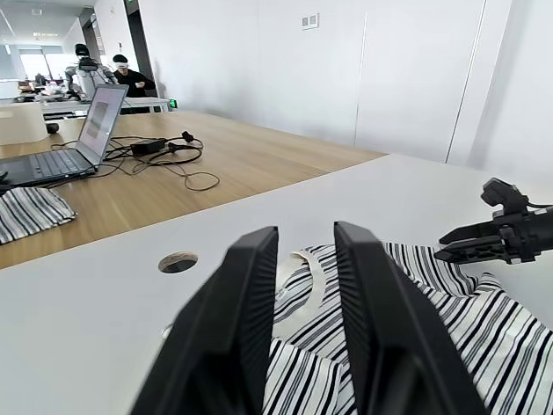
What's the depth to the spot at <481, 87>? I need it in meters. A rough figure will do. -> I'd say 0.91 meters.
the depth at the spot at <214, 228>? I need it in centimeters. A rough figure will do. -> Close to 46 centimeters.
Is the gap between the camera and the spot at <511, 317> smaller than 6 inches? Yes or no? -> No.
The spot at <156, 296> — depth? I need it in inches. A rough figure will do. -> The depth is 13 inches.
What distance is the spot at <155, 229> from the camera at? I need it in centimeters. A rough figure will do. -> Its depth is about 45 centimeters.
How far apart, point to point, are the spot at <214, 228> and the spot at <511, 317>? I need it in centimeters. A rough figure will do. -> approx 41 centimeters
